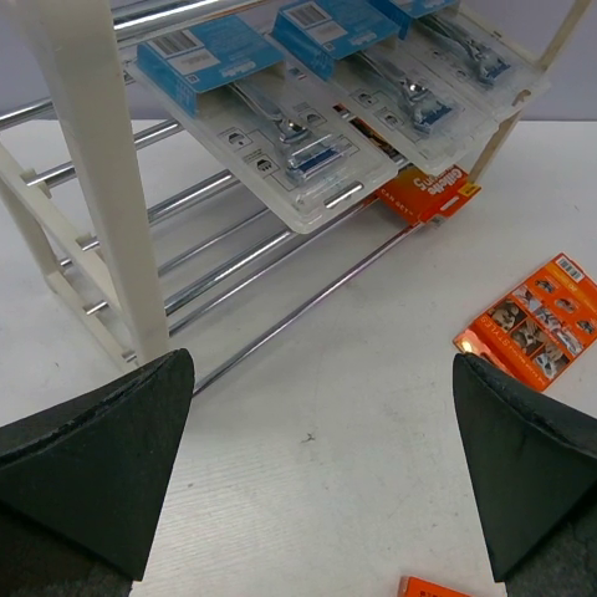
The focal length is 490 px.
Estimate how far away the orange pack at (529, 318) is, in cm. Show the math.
Physical span ~ 9.7 cm
Endpoints: (506, 295), (572, 361)
Span in pixels = sqrt((572 - 506)**2 + (361 - 295)**2) = 93 px
Distance from the camera = focal length * physical span / span in pixels = 490 * 9.7 / 93 = 51.1 cm
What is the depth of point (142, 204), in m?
0.179
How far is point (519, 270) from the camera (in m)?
0.594
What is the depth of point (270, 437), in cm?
43.1
